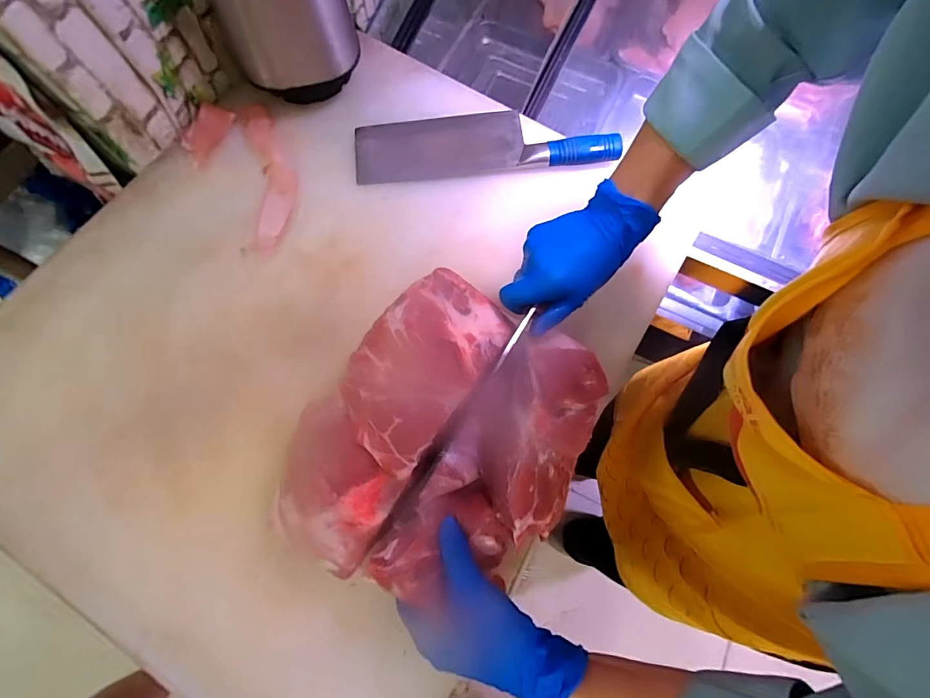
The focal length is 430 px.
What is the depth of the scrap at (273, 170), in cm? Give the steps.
Edge pixels: (203, 105), (287, 227)
Real size ≈ 17.7 cm
Size in pixels = √((287 - 203)² + (227 - 105)²) = 148 px
Depth = focal length × real size / size in pixels = 430 × 17.7 / 148 = 51.4 cm
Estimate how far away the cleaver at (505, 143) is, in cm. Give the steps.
Edge pixels: (355, 160), (618, 133)
Real size ≈ 31.9 cm
Size in pixels = √((618 - 355)² + (160 - 133)²) = 264 px
Depth = focal length × real size / size in pixels = 430 × 31.9 / 264 = 52.0 cm
